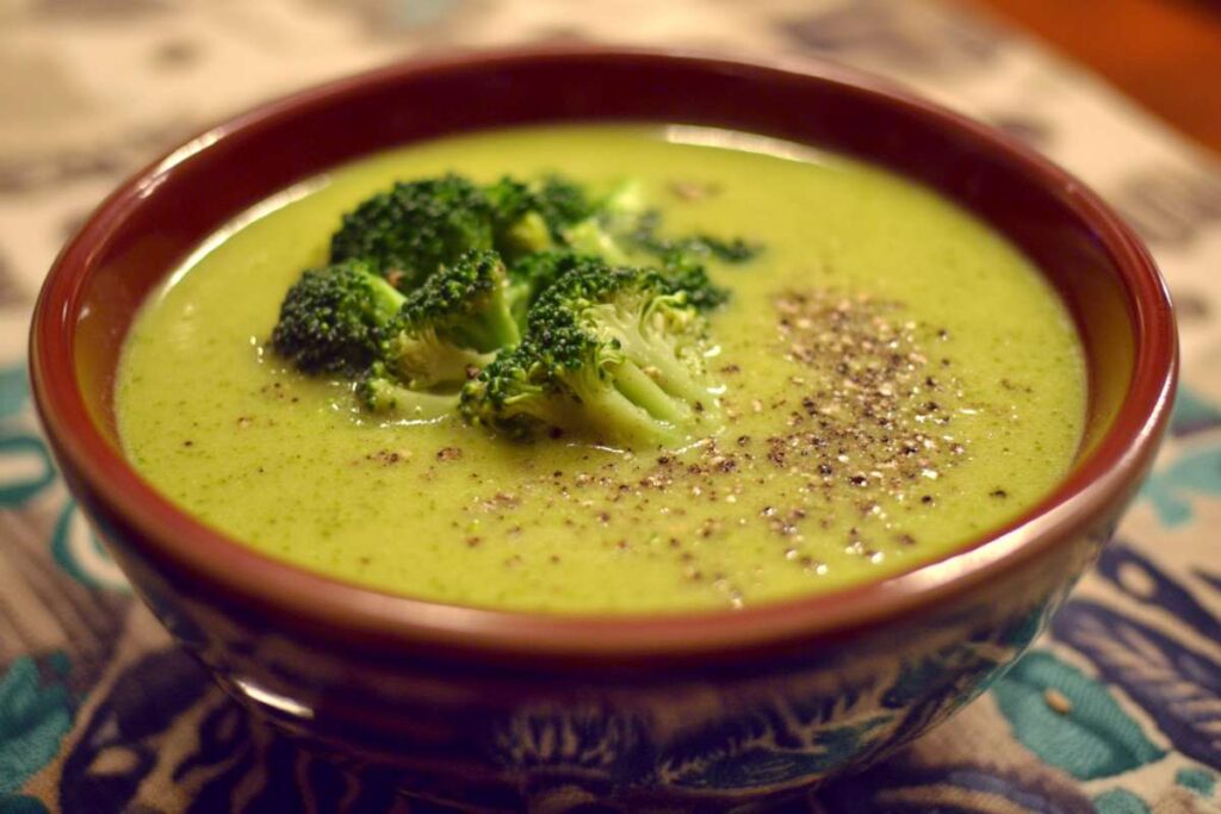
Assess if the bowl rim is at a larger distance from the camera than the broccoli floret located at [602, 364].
No.
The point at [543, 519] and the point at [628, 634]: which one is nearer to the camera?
The point at [628, 634].
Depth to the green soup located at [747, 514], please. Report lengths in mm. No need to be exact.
~286 mm.
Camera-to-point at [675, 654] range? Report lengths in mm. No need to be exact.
~240 mm.
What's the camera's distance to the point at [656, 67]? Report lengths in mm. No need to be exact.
~388 mm.
